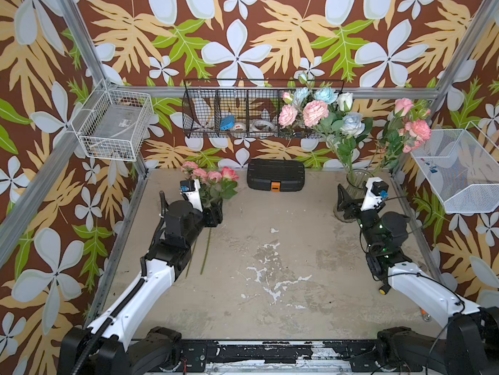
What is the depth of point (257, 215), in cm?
108.5
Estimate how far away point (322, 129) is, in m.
0.79
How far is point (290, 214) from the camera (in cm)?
108.2
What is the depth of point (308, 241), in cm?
99.2
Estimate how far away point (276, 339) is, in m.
0.79
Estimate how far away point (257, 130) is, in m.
0.94
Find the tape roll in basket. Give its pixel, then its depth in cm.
(263, 124), 100.2 cm
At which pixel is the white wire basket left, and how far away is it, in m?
(114, 124), 0.871 m
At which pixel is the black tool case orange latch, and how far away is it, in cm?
(265, 175), 114.6 cm
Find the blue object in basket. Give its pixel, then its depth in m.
(227, 123), 0.971 m
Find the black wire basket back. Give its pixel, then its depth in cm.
(217, 108), 98.6 cm
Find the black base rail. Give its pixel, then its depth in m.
(190, 356), 0.752 m
